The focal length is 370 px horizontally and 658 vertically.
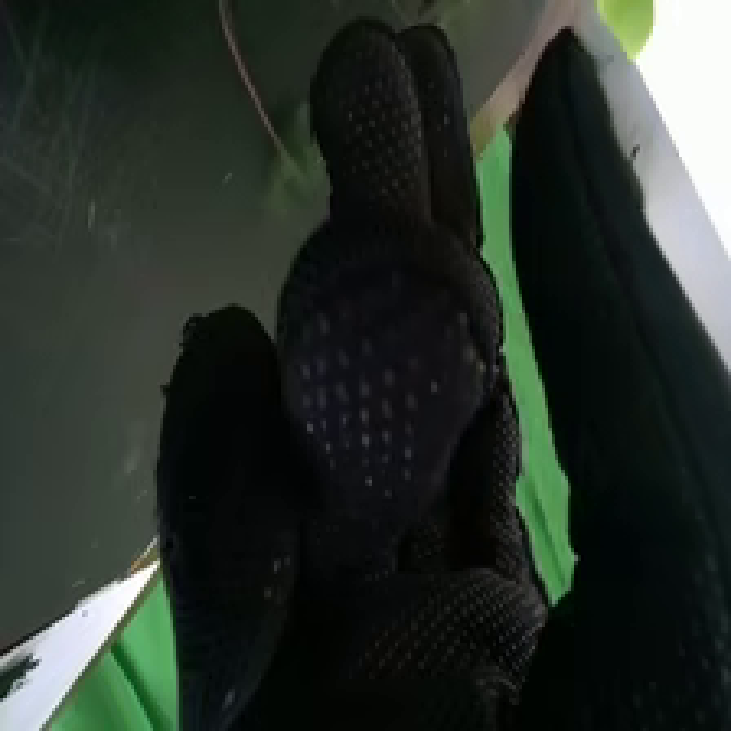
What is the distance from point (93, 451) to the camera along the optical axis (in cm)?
15.3

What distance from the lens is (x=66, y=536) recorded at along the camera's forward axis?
0.173 meters

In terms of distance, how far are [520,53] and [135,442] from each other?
1.111 ft

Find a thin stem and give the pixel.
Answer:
(246,73)

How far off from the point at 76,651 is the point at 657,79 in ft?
10.656

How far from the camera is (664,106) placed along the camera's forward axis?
2.460 m

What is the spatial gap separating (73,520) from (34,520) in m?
0.026

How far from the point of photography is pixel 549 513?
127.3cm

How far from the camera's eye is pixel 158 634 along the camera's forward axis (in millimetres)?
1201

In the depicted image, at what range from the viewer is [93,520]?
18.6cm

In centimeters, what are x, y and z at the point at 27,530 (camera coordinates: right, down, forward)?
(-13.6, 3.8, 14.6)

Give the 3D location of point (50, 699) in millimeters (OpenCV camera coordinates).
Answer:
(-274, 164, 316)

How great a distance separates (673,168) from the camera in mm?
2485

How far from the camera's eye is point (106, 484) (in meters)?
0.177

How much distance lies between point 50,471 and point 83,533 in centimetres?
6.1
